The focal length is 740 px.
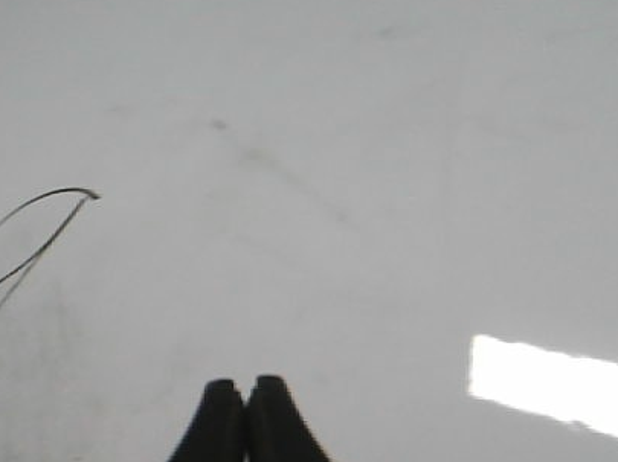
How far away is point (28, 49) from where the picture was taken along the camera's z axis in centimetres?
49.3

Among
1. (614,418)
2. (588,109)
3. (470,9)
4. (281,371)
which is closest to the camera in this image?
(614,418)

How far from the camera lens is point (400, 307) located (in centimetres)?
31.2

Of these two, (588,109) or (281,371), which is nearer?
(281,371)

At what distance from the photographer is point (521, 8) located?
40.9 cm

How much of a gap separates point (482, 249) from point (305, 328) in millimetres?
81

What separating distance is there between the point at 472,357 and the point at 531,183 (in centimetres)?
8.9

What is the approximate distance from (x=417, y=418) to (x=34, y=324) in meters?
0.182

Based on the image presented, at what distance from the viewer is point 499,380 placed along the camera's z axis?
285mm

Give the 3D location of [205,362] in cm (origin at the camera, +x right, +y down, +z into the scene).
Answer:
(-4.4, 5.6, 31.6)

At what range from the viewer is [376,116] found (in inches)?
15.07

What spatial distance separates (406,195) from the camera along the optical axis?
1.141ft

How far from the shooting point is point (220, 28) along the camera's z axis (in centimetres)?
45.8

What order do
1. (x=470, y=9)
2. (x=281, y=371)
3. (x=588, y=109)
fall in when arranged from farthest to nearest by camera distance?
(x=470, y=9)
(x=588, y=109)
(x=281, y=371)

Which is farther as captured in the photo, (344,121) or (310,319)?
(344,121)

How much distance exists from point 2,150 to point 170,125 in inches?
4.20

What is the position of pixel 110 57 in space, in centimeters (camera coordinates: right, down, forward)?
(-12.5, -11.0, 46.4)

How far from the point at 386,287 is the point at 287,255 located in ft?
0.162

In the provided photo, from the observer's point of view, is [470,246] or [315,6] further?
[315,6]

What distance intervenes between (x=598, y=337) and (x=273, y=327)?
0.125 metres

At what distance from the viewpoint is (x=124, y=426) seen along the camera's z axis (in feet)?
1.000

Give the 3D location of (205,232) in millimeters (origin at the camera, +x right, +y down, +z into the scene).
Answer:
(-51, 1, 361)

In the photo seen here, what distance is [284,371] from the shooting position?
305 millimetres
